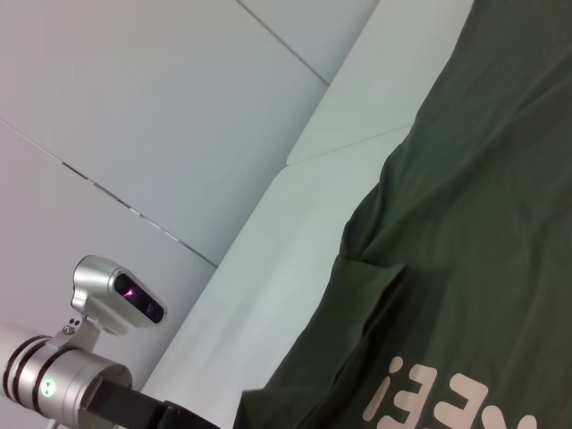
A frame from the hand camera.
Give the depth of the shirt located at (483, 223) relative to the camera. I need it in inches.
16.1
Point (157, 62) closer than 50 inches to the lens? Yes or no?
Yes
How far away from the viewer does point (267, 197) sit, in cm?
92.9
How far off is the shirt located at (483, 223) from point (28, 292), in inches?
28.1
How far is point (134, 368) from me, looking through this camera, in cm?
92.6
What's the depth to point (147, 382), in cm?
87.2
